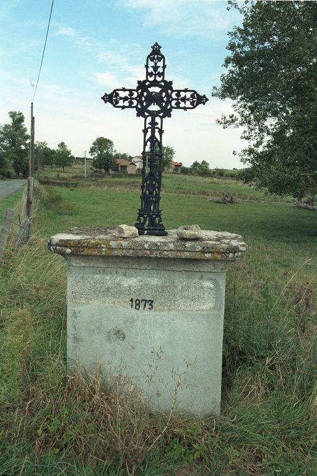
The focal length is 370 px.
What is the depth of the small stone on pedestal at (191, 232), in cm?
290.0
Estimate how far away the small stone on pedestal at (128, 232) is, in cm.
295.5
